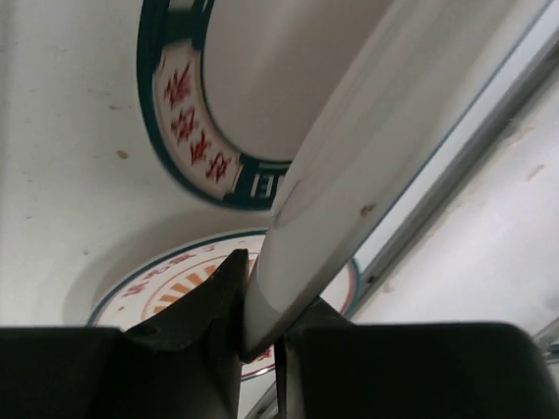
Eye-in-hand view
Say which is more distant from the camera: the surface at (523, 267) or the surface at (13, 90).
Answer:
The surface at (523, 267).
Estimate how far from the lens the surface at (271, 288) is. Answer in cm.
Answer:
About 9.1 centimetres.
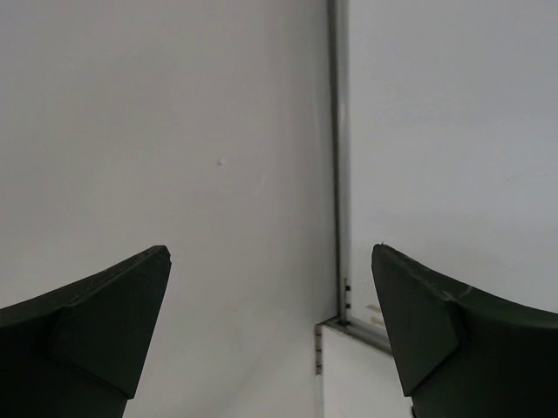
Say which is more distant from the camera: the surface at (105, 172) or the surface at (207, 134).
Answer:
The surface at (207, 134).
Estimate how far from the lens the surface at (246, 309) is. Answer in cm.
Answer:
About 48.8 centimetres.
